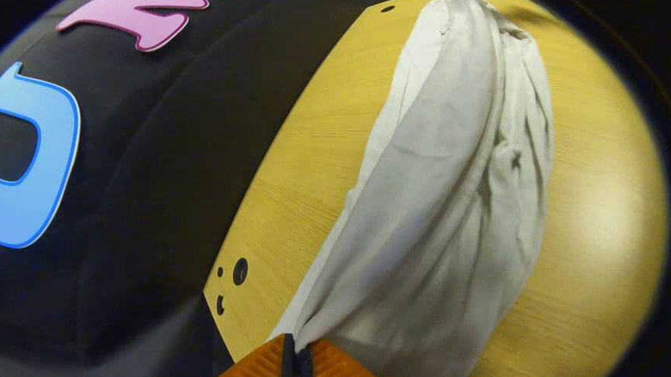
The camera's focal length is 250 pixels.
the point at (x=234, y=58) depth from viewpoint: 367 millimeters
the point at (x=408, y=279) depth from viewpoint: 152 millimeters
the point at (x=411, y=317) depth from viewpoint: 143 millimeters
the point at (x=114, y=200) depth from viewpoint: 273 millimeters
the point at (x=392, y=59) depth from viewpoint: 388 millimeters
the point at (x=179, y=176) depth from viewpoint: 365 millimeters
